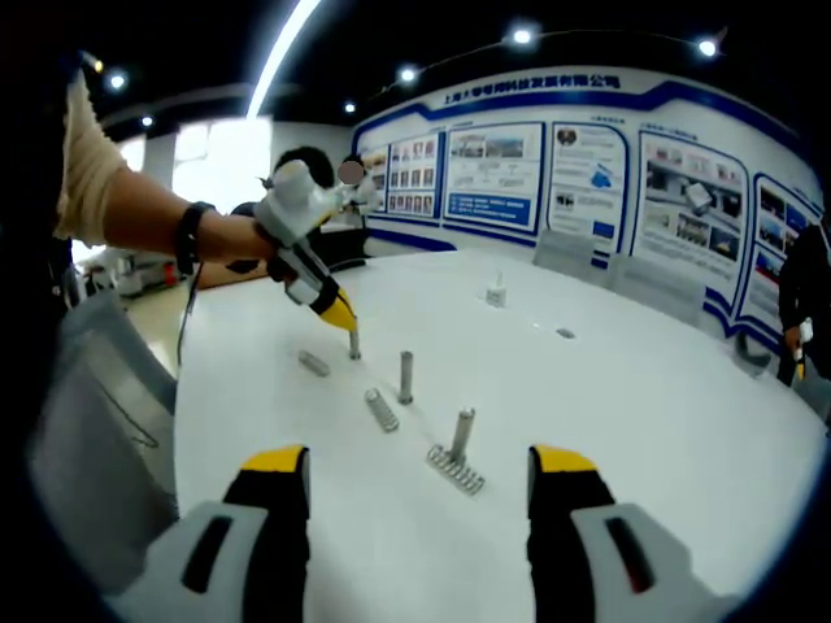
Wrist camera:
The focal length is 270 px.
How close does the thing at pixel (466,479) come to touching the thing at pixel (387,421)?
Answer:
4.2 cm
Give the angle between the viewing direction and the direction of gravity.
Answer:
68°
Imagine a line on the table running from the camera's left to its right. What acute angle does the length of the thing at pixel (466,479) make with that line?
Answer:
51°
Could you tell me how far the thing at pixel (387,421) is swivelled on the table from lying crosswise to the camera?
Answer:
58°
